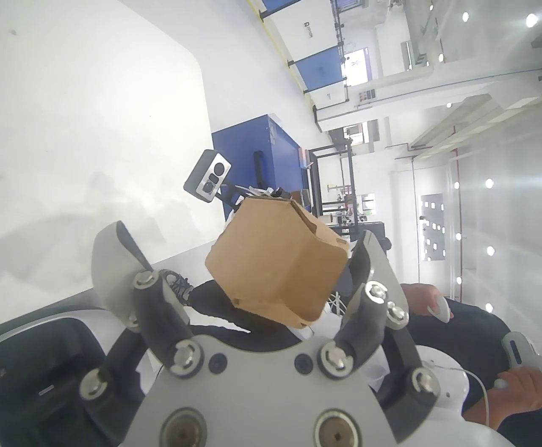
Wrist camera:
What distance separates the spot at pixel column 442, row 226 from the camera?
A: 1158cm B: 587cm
B
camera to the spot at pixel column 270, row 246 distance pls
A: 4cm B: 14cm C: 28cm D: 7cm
B
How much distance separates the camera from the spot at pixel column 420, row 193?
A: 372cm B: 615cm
B
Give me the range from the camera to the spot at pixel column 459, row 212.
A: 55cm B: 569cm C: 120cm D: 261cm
B
